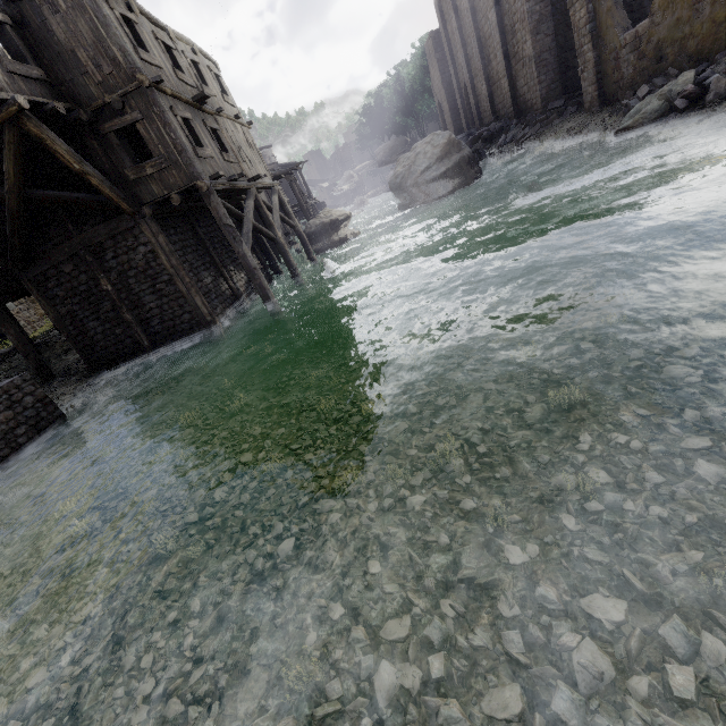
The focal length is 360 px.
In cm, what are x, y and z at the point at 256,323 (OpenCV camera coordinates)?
(-381, -140, 1303)

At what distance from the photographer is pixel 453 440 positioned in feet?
14.4

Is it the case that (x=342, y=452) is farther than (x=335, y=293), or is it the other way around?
(x=335, y=293)

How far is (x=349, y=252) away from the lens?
1912cm

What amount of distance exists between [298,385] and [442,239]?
9103mm

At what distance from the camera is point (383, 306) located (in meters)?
9.59

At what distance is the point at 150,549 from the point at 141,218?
10.8 metres

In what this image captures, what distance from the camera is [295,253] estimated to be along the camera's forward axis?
2417 cm

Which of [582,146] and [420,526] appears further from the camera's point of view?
[582,146]

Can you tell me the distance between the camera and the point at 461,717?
7.40 ft

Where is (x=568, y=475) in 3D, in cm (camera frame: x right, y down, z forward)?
(193, 106, 340)

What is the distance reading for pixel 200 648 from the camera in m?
3.27

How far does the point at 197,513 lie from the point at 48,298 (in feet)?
41.1

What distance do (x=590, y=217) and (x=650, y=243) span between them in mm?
2994

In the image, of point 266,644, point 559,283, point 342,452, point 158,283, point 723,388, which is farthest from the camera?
point 158,283

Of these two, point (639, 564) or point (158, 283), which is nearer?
point (639, 564)

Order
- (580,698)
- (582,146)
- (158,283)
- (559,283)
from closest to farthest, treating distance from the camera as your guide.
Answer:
(580,698), (559,283), (158,283), (582,146)

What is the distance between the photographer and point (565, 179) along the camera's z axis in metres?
13.2

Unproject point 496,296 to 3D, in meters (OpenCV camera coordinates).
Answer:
(2.73, -1.36, 7.43)

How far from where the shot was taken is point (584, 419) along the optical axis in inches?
155

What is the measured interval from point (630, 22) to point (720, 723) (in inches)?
943

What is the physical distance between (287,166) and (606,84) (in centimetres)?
3564

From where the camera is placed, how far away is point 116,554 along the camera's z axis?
15.8ft
